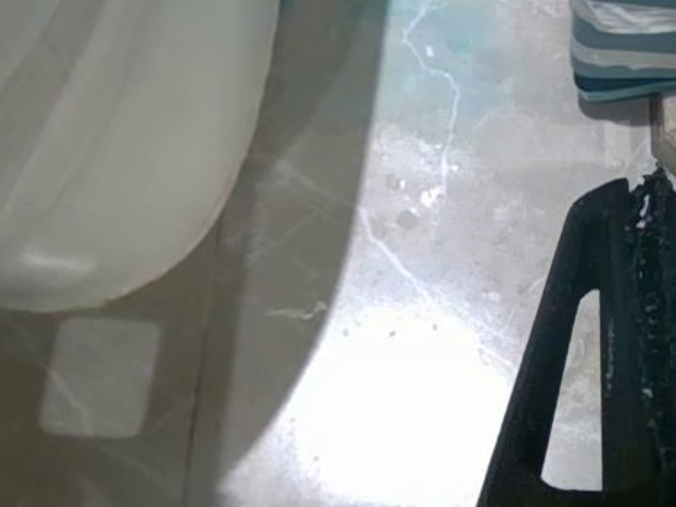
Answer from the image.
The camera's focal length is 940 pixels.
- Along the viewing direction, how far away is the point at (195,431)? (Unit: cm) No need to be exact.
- Estimated at 70 cm.
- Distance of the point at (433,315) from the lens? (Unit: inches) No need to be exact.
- Estimated at 27 in.
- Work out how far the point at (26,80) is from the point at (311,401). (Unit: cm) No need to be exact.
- About 39 cm, straight-line.
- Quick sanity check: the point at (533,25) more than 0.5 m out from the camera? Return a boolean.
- true
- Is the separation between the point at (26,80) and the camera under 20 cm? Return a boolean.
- false
